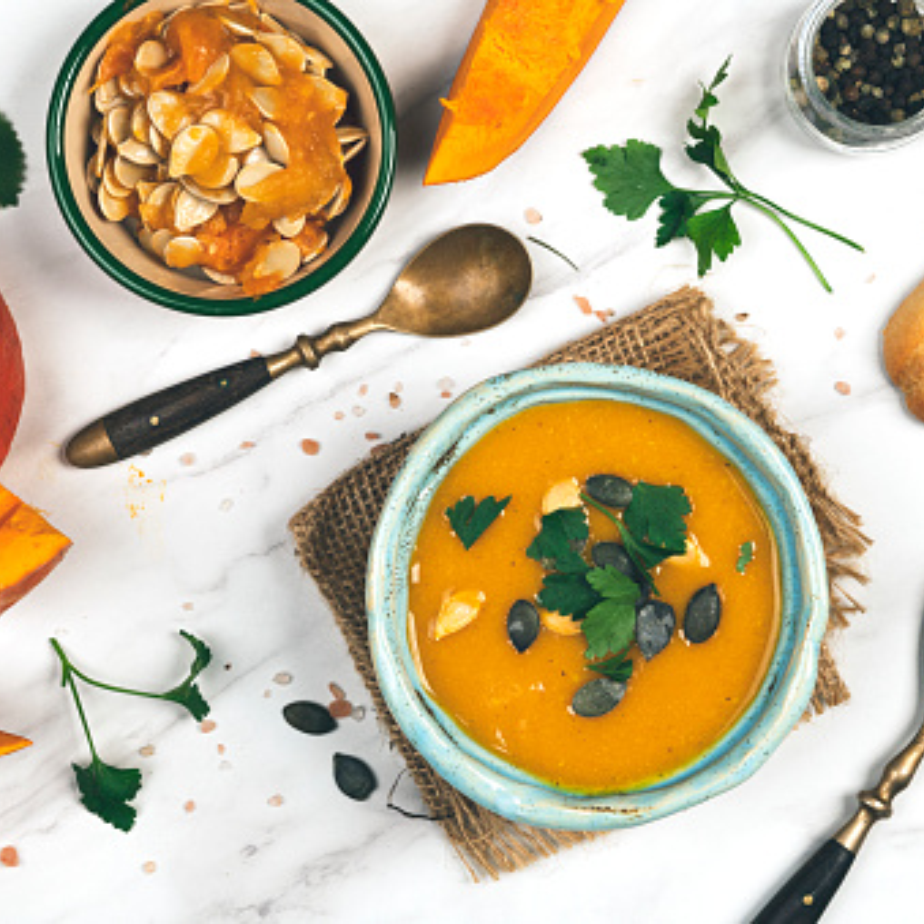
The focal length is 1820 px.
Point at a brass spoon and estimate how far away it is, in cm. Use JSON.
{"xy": [410, 306], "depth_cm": 64.5}
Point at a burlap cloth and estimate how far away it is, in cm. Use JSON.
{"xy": [611, 344], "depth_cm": 64.2}
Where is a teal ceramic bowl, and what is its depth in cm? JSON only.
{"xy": [791, 581], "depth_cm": 58.9}
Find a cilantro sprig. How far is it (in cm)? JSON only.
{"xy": [688, 205], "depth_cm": 63.6}
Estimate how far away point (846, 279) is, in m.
0.654
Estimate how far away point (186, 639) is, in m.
0.655
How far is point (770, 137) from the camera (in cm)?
65.2
